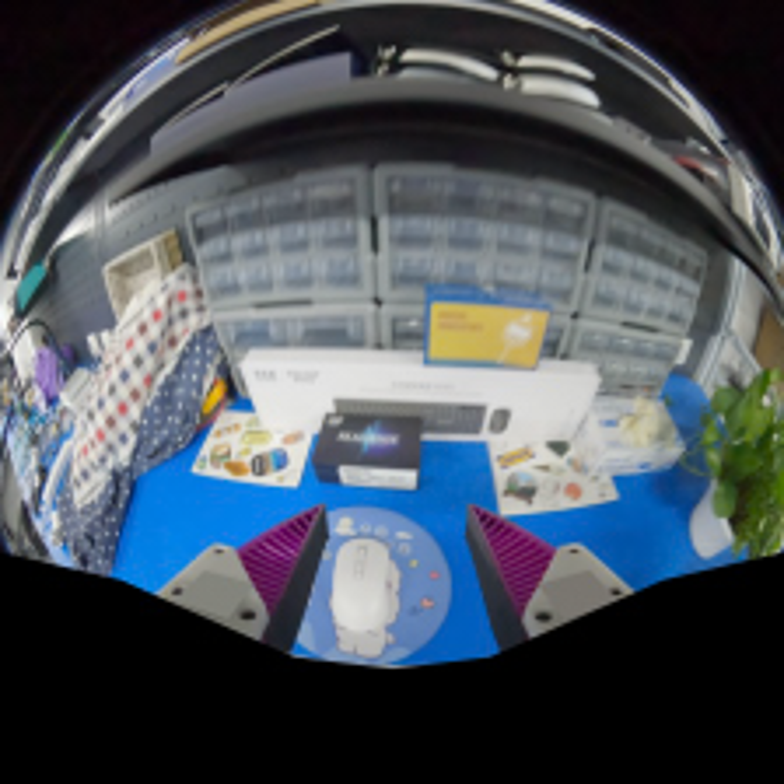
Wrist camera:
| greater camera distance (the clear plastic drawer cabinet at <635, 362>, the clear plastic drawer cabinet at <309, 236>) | clear plastic drawer cabinet at <635, 362> |
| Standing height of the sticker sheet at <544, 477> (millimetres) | 51 |
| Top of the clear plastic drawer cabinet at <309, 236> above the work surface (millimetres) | 370 |
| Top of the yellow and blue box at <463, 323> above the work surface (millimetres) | 238 |
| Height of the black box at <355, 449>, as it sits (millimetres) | 54 |
